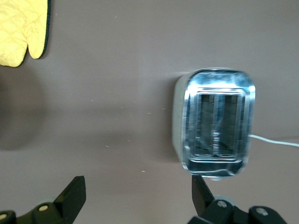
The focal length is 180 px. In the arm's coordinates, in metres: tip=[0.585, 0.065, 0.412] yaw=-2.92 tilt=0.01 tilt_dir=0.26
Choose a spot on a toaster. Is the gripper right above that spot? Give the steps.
Toaster: pixel (215, 126)
Going straight down, the gripper lands at: (147, 116)
Gap right in the picture ~ 0.153 m
Gap up in the picture ~ -0.001 m
Picture right, in the arm's axes = (cos(yaw), sin(yaw)) = (cos(-2.92), sin(-2.92)) = (-0.976, -0.220)
Picture up, in the arm's axes = (-sin(yaw), cos(yaw)) = (0.220, -0.976)
Move = gap right * picture right + gap up * picture up = 0.153 * (-0.976, -0.220) + (-0.001) * (0.220, -0.976) = (-0.150, -0.033) m
Goal = tip + move = (0.585, 0.065) + (-0.150, -0.033) = (0.435, 0.032) m
Distance to move = sqrt((-0.150)**2 + (-0.033)**2) = 0.154 m
Lined up (within 0.02 m)? 0.154 >= 0.02, so no
